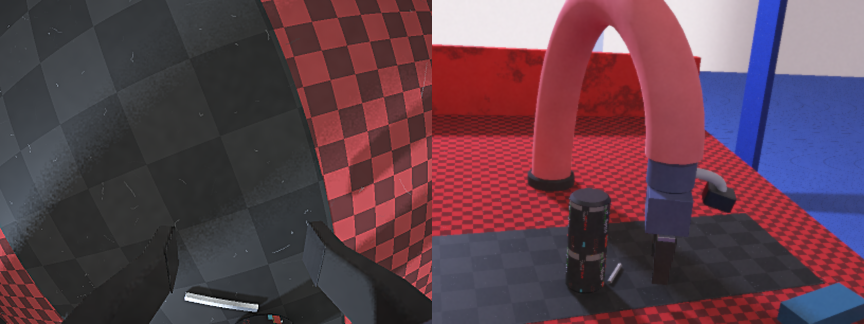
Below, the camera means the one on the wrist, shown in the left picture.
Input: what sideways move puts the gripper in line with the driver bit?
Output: 0.9 cm to the left
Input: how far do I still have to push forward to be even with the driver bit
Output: 1.9 cm
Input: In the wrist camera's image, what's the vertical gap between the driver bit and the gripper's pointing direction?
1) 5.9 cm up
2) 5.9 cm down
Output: 2
